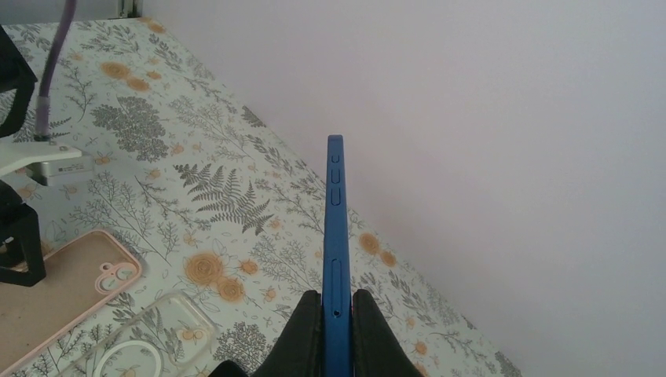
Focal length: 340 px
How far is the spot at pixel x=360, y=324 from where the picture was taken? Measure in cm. Estimated at 7.2 centimetres.
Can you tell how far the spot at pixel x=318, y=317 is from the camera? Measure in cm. It's roughly 7.7 centimetres from the lens.
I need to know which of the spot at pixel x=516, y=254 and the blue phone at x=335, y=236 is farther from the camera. It would be the spot at pixel x=516, y=254.
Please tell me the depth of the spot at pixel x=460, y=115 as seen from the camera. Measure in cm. About 43.0 centimetres.
